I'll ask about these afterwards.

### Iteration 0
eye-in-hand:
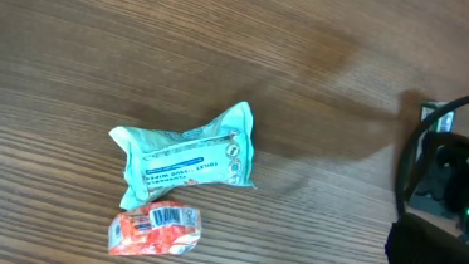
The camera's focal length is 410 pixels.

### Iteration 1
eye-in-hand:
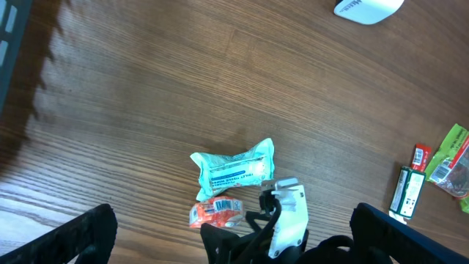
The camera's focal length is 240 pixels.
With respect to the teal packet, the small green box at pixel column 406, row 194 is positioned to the right in the frame.
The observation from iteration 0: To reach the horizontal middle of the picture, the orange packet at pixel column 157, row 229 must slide right.
